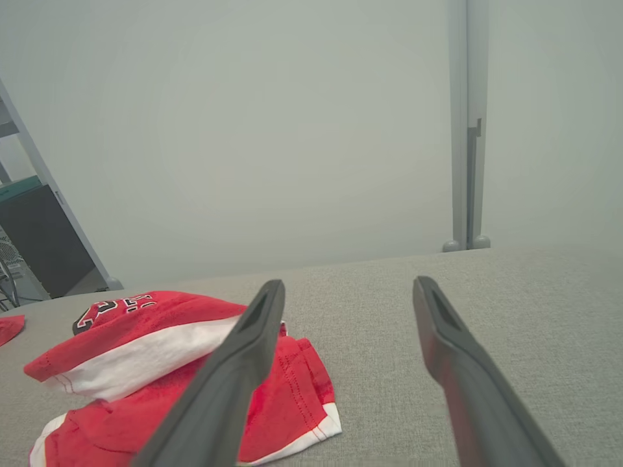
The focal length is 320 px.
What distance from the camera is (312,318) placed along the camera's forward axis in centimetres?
36.6

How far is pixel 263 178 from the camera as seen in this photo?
2.411ft

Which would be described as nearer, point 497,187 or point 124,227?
point 497,187

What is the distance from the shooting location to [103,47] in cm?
65.9

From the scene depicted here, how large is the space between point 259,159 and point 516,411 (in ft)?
2.314

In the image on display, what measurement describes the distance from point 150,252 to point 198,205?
0.203m

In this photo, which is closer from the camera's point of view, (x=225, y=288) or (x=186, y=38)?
(x=225, y=288)

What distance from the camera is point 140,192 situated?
798mm

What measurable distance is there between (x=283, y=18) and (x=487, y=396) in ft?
2.258

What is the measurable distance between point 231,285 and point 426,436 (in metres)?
0.339

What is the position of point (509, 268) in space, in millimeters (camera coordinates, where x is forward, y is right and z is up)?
(378, 248, -45)

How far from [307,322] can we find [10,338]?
0.452 m

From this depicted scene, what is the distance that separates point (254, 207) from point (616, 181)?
0.797 meters

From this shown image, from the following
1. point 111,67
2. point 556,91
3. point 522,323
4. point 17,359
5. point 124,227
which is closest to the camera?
point 522,323

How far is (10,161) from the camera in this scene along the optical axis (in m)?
1.346

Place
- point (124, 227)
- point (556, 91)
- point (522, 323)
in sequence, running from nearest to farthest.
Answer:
1. point (522, 323)
2. point (556, 91)
3. point (124, 227)

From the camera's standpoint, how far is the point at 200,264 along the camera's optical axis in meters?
0.868

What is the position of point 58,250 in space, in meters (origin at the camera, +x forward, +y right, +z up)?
(1.255, -0.932, -0.063)

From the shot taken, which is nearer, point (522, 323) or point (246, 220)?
point (522, 323)

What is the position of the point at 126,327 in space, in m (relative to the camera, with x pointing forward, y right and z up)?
(0.246, -0.134, -0.068)

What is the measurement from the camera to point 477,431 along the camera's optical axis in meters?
0.057

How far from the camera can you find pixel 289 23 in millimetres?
593

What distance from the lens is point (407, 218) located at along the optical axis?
71.8cm
